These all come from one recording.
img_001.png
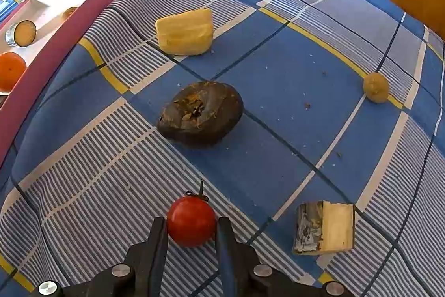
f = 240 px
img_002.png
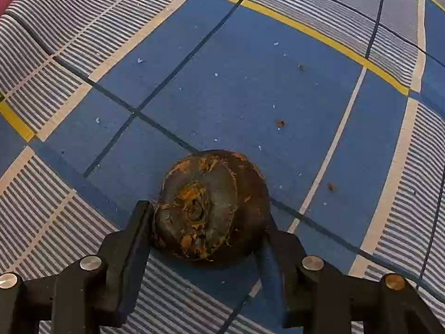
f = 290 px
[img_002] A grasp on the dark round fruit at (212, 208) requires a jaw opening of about 0.043 m.
